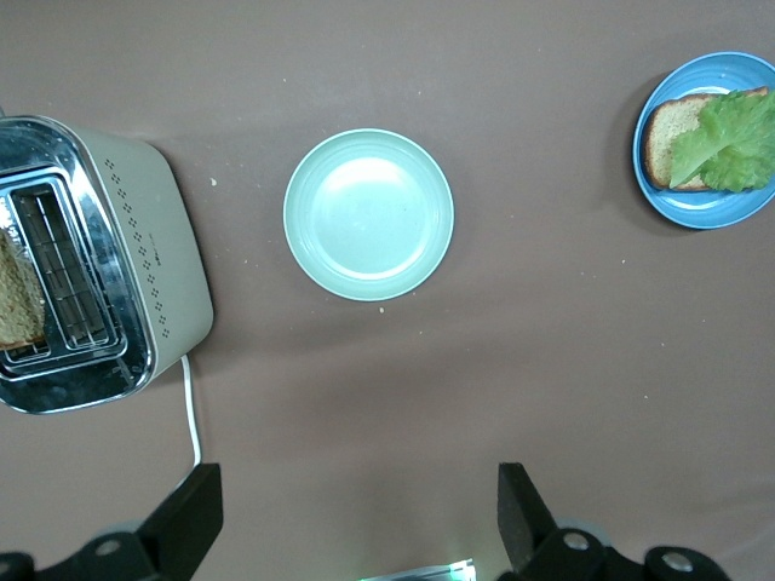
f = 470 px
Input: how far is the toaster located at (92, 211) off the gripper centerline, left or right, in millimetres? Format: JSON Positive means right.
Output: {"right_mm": -237}
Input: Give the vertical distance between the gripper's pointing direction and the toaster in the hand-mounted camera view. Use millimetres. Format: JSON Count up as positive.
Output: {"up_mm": 112}
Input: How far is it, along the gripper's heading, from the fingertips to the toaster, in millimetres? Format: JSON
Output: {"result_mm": 230}
